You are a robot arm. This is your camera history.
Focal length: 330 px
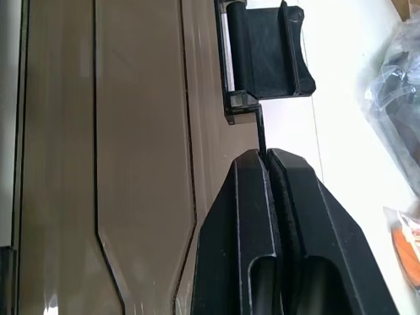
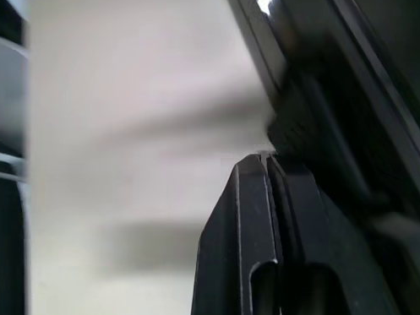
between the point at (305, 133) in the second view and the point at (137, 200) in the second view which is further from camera The point at (137, 200) in the second view.
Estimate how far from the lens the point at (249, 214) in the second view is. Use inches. 2.6 inches.
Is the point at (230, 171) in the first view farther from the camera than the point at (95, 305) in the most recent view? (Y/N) N.
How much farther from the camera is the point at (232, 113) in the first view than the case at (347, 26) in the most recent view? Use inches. 0.8 inches.
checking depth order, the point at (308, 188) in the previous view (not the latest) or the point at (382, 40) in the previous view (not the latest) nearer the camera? The point at (308, 188) in the previous view (not the latest).
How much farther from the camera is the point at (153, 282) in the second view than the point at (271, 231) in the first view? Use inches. 1.5 inches.
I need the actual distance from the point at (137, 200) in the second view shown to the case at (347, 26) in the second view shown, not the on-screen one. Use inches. 3.2 inches.
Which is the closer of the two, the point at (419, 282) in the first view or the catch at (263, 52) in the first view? The catch at (263, 52) in the first view.
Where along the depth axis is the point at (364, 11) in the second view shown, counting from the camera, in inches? 3.4 inches.
